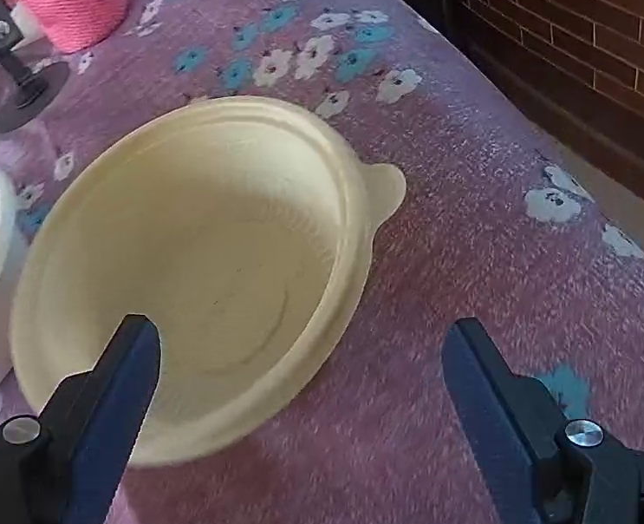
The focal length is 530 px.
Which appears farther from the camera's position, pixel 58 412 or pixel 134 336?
pixel 134 336

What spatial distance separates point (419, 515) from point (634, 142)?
95.4 centimetres

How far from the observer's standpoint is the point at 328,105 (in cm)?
24.0

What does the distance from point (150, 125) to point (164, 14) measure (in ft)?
0.652

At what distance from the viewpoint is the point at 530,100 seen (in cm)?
110.6

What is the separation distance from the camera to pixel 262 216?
0.729 ft

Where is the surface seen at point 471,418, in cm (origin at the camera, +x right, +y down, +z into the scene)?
(2.8, 3.0, 9.5)

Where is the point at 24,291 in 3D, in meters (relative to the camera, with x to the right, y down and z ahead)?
(-0.119, 0.015, 0.191)

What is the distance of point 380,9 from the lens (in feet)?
0.904

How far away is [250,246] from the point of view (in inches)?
8.66

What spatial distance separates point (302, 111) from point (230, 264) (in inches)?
2.81

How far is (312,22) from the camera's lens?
271 mm

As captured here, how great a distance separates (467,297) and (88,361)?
14.4 centimetres

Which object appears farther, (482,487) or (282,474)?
(282,474)

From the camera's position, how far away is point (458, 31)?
119.6cm

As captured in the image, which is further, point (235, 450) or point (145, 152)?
point (145, 152)

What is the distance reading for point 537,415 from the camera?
0.082 m

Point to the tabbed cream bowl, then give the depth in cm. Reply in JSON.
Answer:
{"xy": [213, 264], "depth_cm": 22.3}
